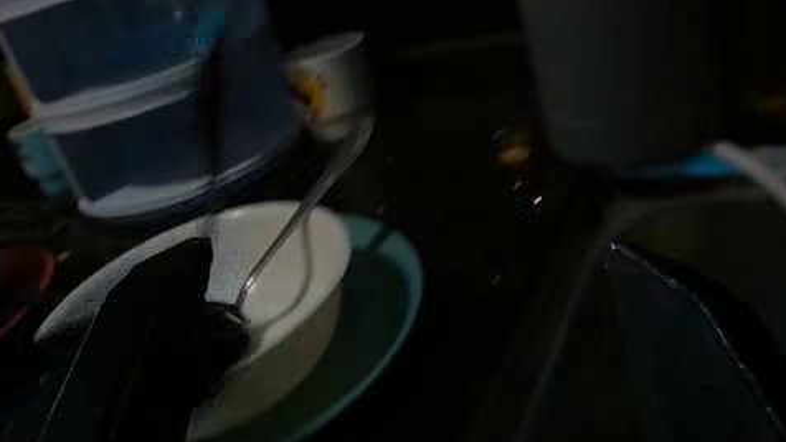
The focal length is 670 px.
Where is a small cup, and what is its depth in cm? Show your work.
Position in the image: (329, 71)
Opposite edges: (296, 98), (370, 79)
Size in the image = sqrt((370 - 296)**2 + (98 - 79)**2) = 76 px
Actual size ~ 7.0 cm
Depth = focal length * actual size / size in the image = 670 * 7.0 / 76 = 61.7 cm
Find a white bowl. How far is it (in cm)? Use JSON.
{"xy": [260, 376], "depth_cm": 26.1}
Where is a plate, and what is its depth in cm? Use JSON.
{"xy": [383, 277], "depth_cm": 34.6}
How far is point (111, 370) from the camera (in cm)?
7.1
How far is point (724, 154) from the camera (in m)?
0.406
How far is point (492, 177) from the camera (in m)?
0.452
